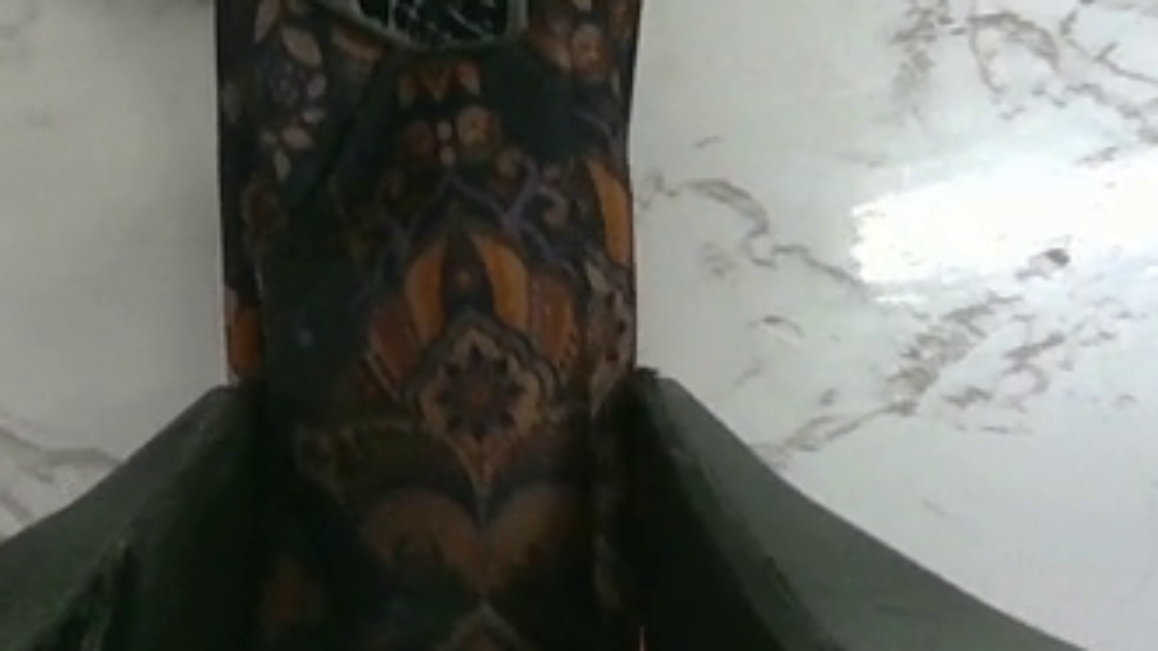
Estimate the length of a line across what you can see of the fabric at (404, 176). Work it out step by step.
Physical size ≈ 4.1 cm
Opposite edges: (223, 169), (628, 186)
Size in the image = √((628 − 223)² + (186 − 169)²) = 405 px
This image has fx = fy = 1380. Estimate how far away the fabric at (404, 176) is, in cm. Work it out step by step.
Distance = focal length × physical size ÷ size in the image = 1380 × 4.1 ÷ 405 = 14.0 cm
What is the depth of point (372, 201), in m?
0.131
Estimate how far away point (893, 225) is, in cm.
14.6
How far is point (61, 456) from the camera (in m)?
0.166
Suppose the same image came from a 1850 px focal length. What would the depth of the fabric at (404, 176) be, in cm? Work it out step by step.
Distance = focal length × physical size ÷ size in the image = 1850 × 4.1 ÷ 405 = 18.7 cm
